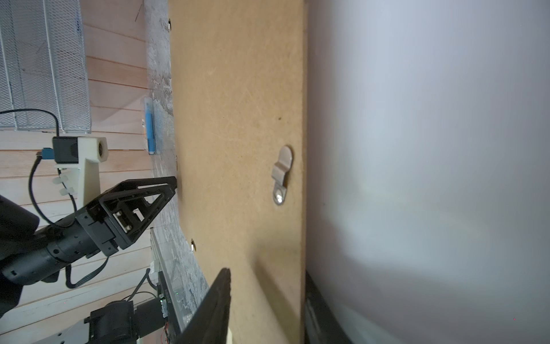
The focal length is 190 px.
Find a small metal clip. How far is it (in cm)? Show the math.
Pixel: (281, 167)
Edge pixels: (275, 202), (286, 146)
Size in the image = sqrt((286 - 275)^2 + (202 - 146)^2) = 57 px
Actual size: about 2.4 cm
Distance = focal length * actual size / size in the image = 190 * 2.4 / 57 = 8.0 cm
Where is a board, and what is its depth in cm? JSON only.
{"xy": [237, 43], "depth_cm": 9.9}
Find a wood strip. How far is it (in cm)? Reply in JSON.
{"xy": [107, 46], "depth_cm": 53.8}
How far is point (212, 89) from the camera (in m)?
0.136
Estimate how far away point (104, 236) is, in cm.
22.6
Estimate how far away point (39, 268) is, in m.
0.227
